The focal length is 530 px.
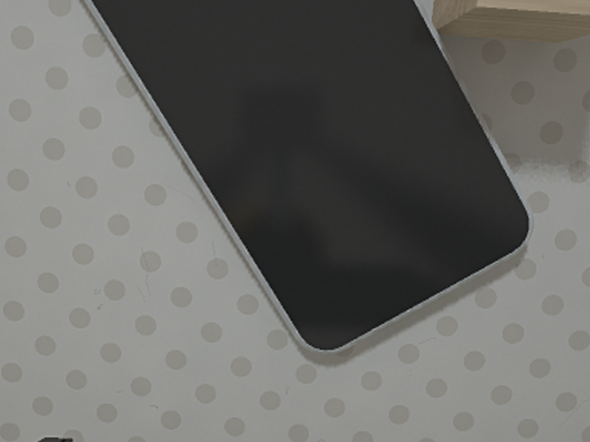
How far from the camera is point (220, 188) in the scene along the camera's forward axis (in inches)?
5.80

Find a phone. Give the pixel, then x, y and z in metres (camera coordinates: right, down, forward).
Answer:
(309, 114), at (0.004, -0.029, 0.144)

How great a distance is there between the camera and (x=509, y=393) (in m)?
0.170

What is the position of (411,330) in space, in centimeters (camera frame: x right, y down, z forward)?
(3.5, 3.4, 16.5)

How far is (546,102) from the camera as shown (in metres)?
0.154

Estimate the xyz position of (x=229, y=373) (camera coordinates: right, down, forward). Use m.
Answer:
(-0.021, 0.048, 0.167)

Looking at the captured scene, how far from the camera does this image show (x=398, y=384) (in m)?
0.169

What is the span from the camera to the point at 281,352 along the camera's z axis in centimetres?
16.6

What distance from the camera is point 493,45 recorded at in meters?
0.150

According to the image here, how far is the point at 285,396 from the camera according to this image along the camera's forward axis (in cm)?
16.8

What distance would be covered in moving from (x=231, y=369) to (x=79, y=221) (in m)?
0.065

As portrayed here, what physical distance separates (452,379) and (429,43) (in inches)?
3.98

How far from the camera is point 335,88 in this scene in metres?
0.143
